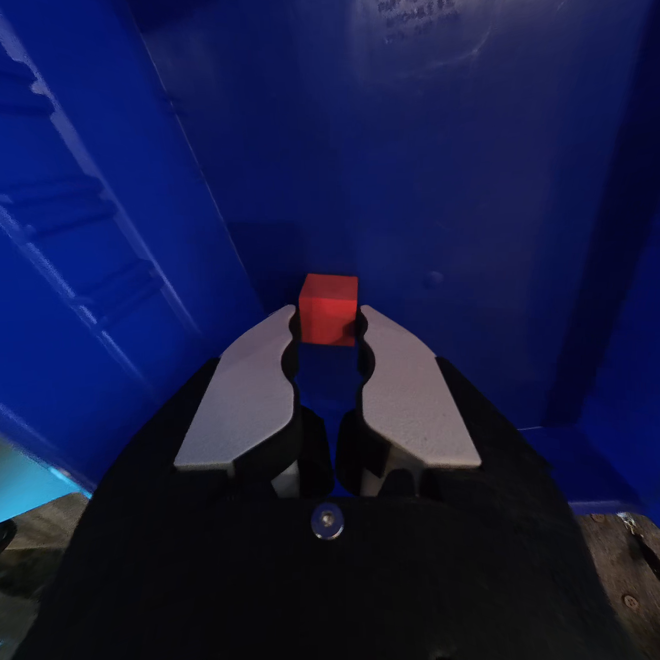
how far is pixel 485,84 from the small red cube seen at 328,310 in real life 9.9 centimetres
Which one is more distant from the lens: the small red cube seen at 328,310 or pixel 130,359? the small red cube seen at 328,310
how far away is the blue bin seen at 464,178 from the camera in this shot 11.4 centimetres
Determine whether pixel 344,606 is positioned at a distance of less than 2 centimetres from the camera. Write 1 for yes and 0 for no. 0
